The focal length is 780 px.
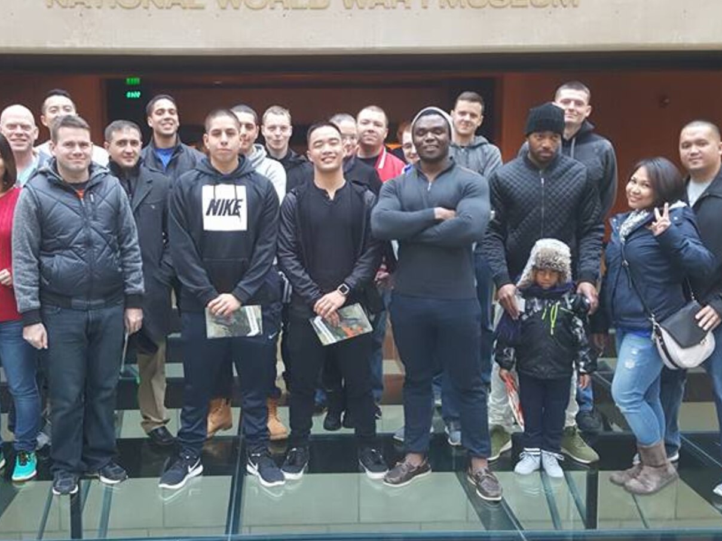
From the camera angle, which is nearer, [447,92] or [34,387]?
[34,387]

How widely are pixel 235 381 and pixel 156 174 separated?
8.00ft

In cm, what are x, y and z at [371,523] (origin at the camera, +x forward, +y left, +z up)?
(409, -5, -131)

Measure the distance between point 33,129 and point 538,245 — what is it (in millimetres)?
3235

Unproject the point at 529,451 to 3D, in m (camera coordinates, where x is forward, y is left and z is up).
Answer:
(4.78, -0.99, -1.08)

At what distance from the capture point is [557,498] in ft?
14.6

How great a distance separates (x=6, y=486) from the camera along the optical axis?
431 centimetres

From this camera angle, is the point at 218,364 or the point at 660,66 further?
the point at 660,66

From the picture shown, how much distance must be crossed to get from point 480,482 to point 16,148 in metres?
3.51

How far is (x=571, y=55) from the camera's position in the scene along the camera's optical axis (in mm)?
9818

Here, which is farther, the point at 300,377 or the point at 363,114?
the point at 363,114

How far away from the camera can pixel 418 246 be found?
4262 mm

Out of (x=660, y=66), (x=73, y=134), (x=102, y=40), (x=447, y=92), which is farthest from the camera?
(x=447, y=92)

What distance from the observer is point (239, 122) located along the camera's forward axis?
14.8 ft

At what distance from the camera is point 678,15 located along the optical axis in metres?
8.86

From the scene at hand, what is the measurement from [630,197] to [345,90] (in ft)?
30.7

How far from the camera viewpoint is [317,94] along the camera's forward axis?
42.8 ft

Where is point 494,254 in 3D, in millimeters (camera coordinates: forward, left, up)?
(4609, -765, 96)

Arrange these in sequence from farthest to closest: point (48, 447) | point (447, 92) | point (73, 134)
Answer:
point (447, 92), point (48, 447), point (73, 134)

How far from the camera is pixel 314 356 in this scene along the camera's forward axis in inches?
180

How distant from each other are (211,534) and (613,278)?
2636 mm

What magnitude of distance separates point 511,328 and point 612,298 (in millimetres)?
585

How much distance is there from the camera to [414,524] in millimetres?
4090
